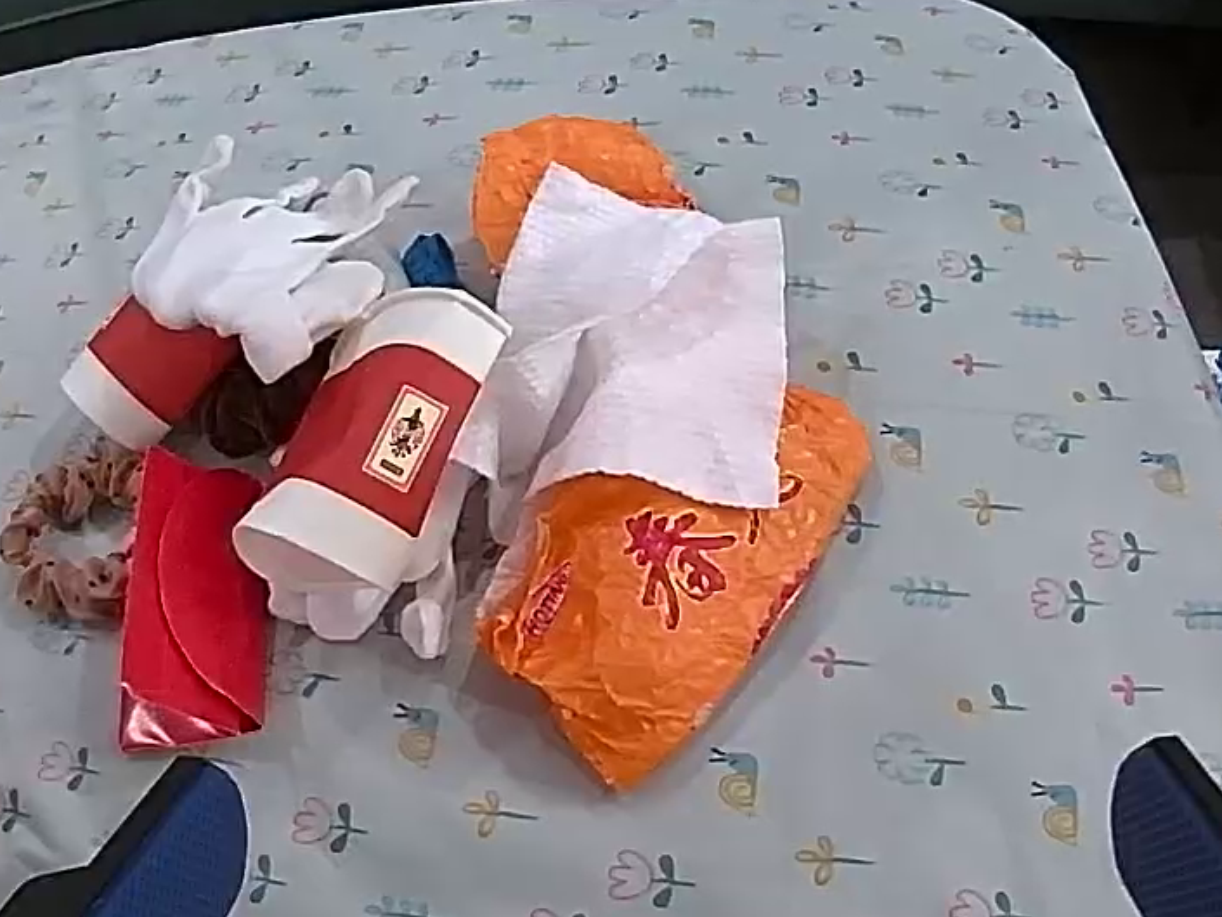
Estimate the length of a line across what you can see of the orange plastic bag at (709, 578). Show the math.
Actual span ≈ 6.9 cm
Opposite edges: (604, 473), (767, 636)
Span in the image = √((767 - 604)² + (636 - 473)²) = 231 px
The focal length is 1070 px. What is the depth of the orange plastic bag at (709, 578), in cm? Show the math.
Depth = focal length · actual span / span in the image = 1070 · 6.9 / 231 = 32.0 cm
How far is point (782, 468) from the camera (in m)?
0.335
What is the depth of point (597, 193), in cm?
38.5
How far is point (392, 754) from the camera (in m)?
0.307
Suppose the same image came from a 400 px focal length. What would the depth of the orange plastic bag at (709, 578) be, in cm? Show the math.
Depth = focal length · actual span / span in the image = 400 · 6.9 / 231 = 11.9 cm
